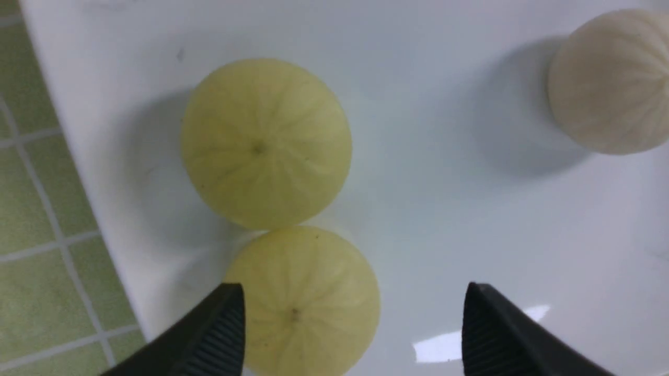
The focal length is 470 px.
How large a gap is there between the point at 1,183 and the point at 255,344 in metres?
0.111

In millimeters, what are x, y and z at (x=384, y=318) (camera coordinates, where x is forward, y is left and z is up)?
(199, -20, -53)

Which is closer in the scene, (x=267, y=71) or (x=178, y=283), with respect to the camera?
(x=267, y=71)

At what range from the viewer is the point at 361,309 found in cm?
15.7

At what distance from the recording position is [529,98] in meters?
0.194

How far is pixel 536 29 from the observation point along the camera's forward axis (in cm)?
19.0

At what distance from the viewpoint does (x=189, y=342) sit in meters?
0.085

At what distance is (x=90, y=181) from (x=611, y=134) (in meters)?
0.190

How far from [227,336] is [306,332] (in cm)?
5.8

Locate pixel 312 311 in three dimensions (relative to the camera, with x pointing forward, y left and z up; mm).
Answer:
(154, 8, -38)

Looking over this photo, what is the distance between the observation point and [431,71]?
0.186 metres

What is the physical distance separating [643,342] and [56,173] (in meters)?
0.257

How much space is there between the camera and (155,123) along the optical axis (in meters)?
0.170

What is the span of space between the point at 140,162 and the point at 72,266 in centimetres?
5.0

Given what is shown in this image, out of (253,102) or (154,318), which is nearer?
(253,102)

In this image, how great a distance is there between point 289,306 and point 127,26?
0.110 metres

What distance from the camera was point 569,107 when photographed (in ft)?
0.597

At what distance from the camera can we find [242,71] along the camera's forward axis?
15.0 cm

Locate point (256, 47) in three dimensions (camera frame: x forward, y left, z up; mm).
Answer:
(174, 30, 54)

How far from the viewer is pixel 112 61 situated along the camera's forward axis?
0.164m

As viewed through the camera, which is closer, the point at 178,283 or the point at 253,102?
the point at 253,102
